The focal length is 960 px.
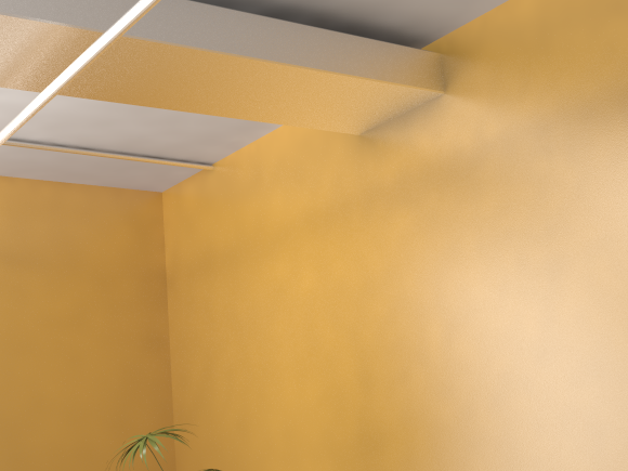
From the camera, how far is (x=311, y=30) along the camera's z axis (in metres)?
6.18

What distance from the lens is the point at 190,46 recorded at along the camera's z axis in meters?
5.62

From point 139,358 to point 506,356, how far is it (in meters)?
4.74

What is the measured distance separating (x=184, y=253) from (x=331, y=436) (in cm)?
302

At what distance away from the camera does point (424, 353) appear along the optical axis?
676cm

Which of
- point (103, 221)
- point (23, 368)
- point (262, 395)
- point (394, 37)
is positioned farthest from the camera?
point (103, 221)

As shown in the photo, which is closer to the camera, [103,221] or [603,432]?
[603,432]

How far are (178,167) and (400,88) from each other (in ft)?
11.4

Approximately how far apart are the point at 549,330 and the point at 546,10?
2005 mm

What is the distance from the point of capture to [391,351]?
23.2 feet

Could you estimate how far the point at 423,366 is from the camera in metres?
6.76

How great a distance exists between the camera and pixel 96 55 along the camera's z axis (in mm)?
4942

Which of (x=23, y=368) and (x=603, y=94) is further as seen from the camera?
(x=23, y=368)

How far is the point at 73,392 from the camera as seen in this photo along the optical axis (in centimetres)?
928

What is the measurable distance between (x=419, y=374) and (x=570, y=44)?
2.47 meters

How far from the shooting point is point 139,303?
389 inches

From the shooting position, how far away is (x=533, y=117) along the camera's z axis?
20.0 feet

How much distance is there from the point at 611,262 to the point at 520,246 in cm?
72

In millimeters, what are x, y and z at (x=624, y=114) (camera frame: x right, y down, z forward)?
(1783, -696, 5522)

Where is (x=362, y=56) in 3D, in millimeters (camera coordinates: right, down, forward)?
(319, -1170, 6390)

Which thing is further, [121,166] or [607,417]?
[121,166]

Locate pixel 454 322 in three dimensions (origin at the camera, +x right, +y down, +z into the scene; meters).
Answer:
(0.96, 0.59, 6.54)

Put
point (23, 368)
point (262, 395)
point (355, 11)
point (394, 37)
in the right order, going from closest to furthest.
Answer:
point (355, 11), point (394, 37), point (262, 395), point (23, 368)
